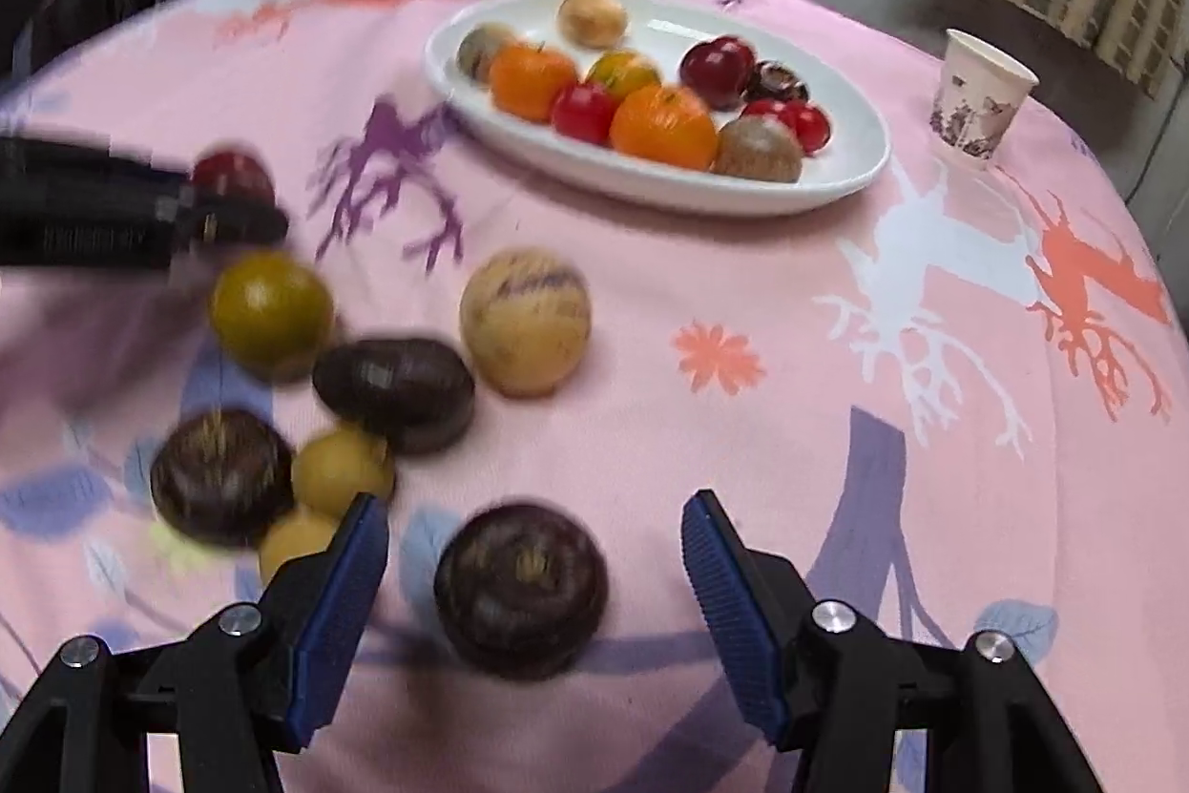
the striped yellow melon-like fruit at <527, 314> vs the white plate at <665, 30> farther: The white plate.
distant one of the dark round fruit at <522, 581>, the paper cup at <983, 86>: The paper cup.
